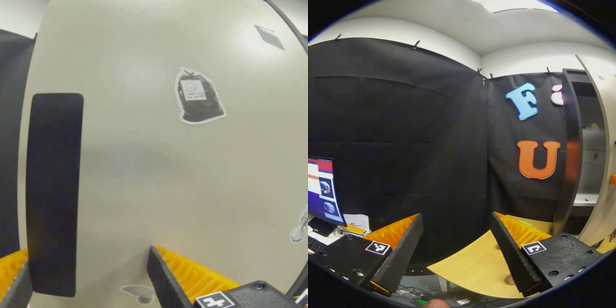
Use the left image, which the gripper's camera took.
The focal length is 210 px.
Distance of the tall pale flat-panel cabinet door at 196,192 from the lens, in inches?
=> Somewhere near 6.1 in.
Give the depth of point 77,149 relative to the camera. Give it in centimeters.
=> 11.5 cm, roughly.
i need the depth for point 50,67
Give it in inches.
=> Somewhere near 5.4 in.
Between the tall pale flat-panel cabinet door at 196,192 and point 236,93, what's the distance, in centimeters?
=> I'd say 11.4 cm.
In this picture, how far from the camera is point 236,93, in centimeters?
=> Roughly 18.2 cm.
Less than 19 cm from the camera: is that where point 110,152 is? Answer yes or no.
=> yes
